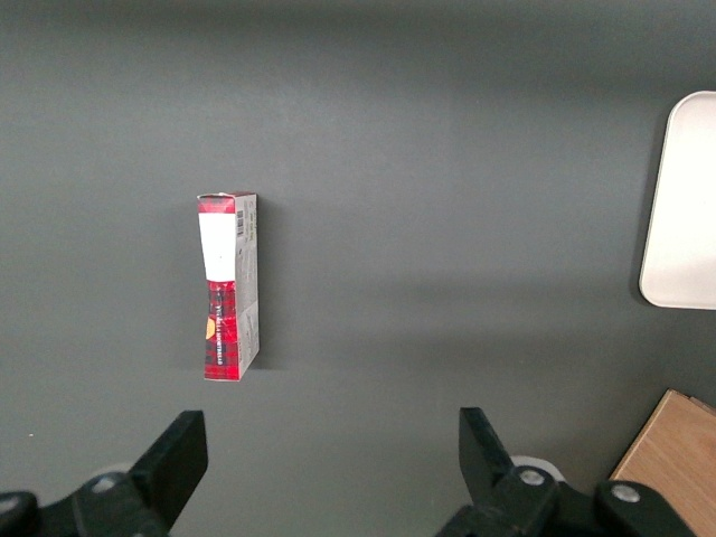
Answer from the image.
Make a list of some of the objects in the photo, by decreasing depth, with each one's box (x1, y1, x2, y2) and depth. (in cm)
white tray: [640, 92, 716, 309], 54.7 cm
brown wooden block: [611, 390, 716, 537], 54.1 cm
red and white box: [198, 192, 260, 381], 43.7 cm

